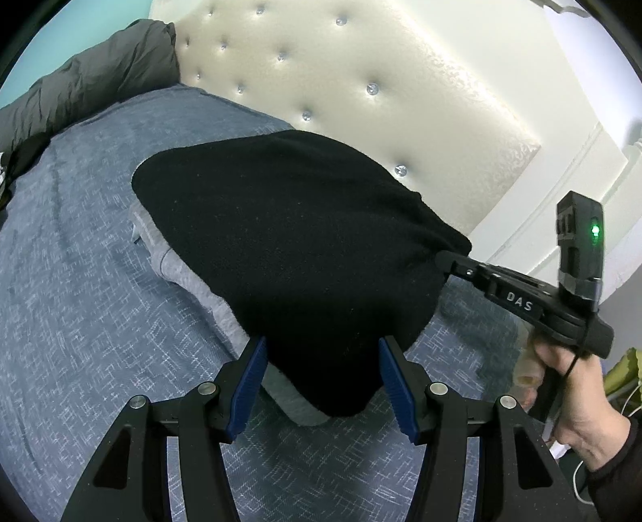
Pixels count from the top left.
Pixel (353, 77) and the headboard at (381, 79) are 4.6 centimeters apart.
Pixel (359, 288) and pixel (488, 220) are 31.7 centimeters apart.
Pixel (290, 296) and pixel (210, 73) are 64.3 centimeters apart.
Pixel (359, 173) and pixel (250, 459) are 25.6 centimeters apart.
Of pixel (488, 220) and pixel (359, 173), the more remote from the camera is pixel (488, 220).
